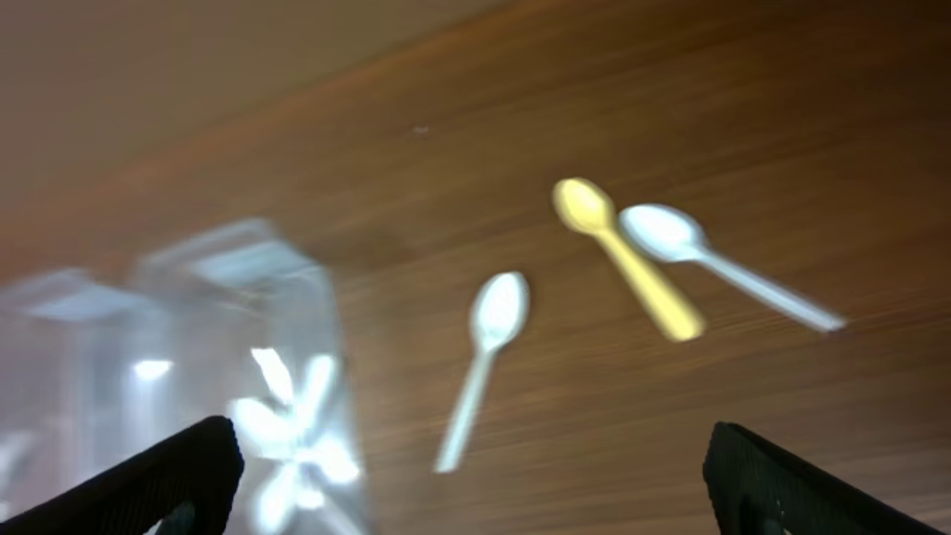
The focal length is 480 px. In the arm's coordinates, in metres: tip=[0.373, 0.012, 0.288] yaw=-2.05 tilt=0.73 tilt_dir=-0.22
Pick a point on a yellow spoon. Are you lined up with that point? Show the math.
Yellow spoon: at (583, 202)
Where the gripper would land if lowered straight down: (561, 412)
Error right in the picture: about 0.026 m
Error up in the picture: about 0.173 m
Picture right, in the arm's axes = (cos(yaw), sin(yaw)) = (cos(-2.05), sin(-2.05)) = (-0.461, -0.887)
Picture up, in the arm's axes = (-sin(yaw), cos(yaw)) = (0.887, -0.461)
Move = error right * picture right + error up * picture up = 0.026 * (-0.461, -0.887) + 0.173 * (0.887, -0.461) = (0.141, -0.103) m
Goal = tip + move = (0.373, 0.012) + (0.141, -0.103) = (0.514, -0.091) m
Length of the move = sqrt(0.141^2 + (-0.103)^2) = 0.175 m
Lined up (within 0.02 m)? 0.175 >= 0.02, so no
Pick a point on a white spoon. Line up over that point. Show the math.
White spoon: at (661, 229)
Where the gripper would land if lowered straight down: (561, 412)
Error right in the picture: about 0.088 m
Error up in the picture: about 0.144 m
Picture right, in the arm's axes = (cos(yaw), sin(yaw)) = (cos(-2.05), sin(-2.05)) = (-0.461, -0.887)
Picture up, in the arm's axes = (-sin(yaw), cos(yaw)) = (0.887, -0.461)
Move = error right * picture right + error up * picture up = 0.088 * (-0.461, -0.887) + 0.144 * (0.887, -0.461) = (0.087, -0.144) m
Goal = tip + move = (0.373, 0.012) + (0.087, -0.144) = (0.460, -0.132) m
Length of the move = sqrt(0.087^2 + (-0.144)^2) = 0.168 m
Already lined up (within 0.02 m)? 0.168 >= 0.02, so no
